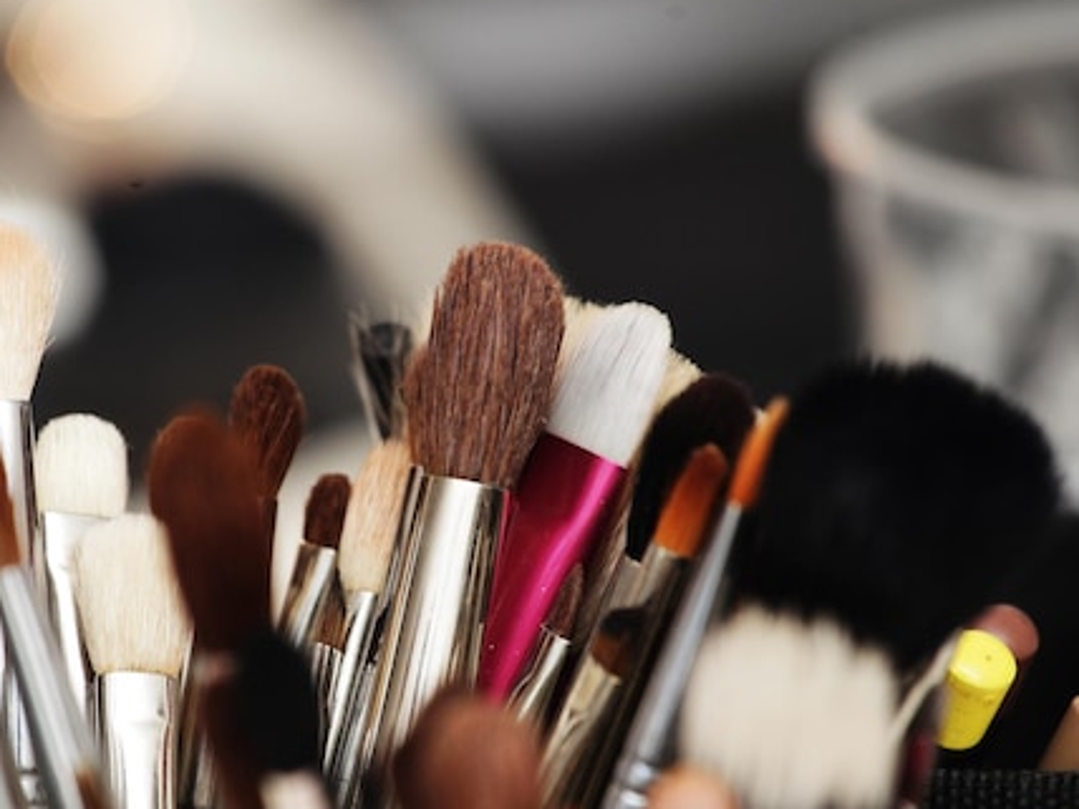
[request] open gripper how much for the pink brush handle at pixel <543, 550>?
[reply] Around 1.3 centimetres
[request] What's the camera depth reading for the pink brush handle at pixel <543, 550>?
[reply] Around 47.9 centimetres
